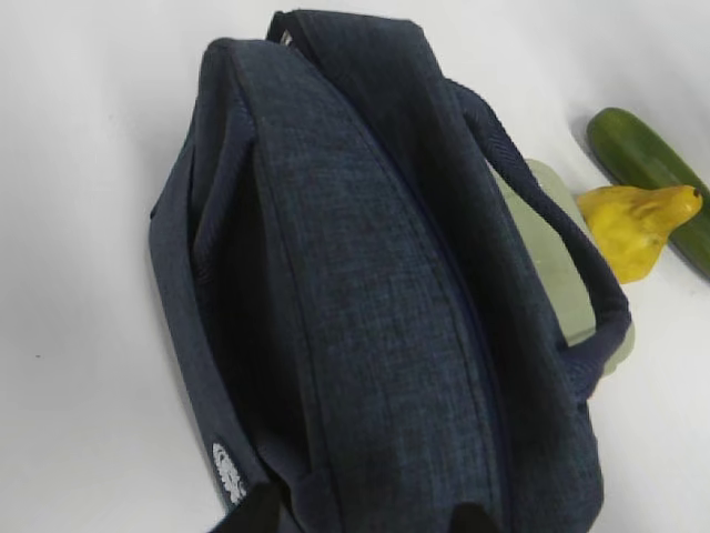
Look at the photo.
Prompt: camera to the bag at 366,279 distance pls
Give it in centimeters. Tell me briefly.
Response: Roughly 16.2 cm.

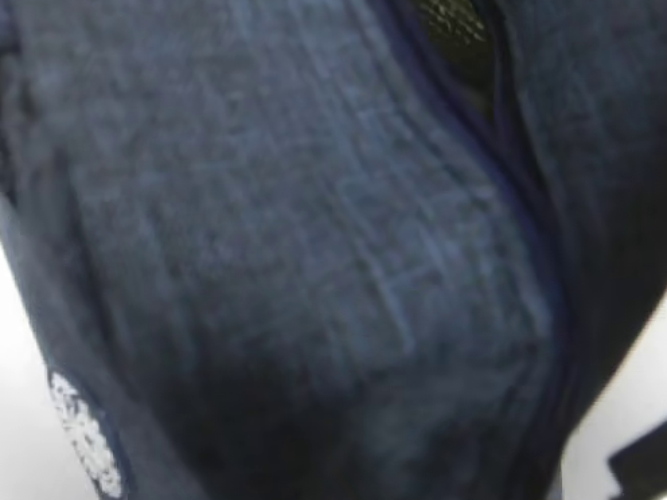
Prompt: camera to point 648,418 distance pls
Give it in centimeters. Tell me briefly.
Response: Roughly 26.2 cm.

